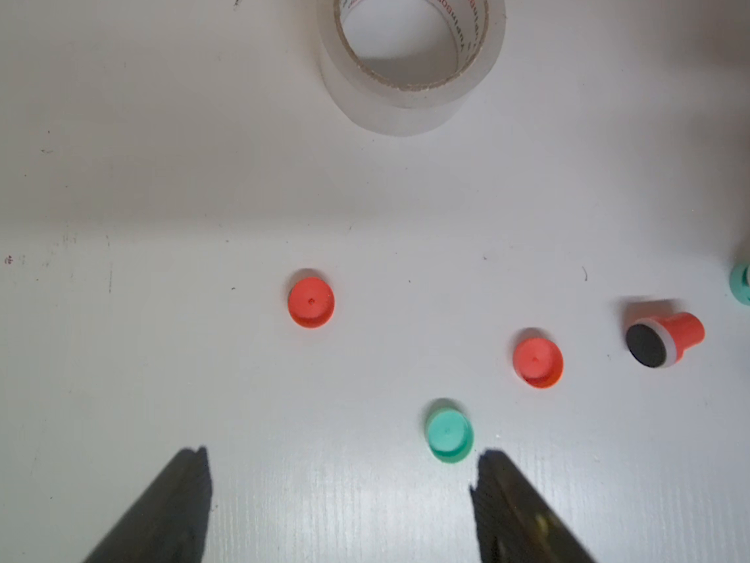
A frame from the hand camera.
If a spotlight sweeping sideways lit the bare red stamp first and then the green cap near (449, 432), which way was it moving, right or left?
left
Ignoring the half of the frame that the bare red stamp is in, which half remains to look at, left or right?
left
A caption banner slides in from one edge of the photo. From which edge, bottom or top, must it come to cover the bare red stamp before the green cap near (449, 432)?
top
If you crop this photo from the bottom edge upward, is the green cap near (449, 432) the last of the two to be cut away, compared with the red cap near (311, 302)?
no
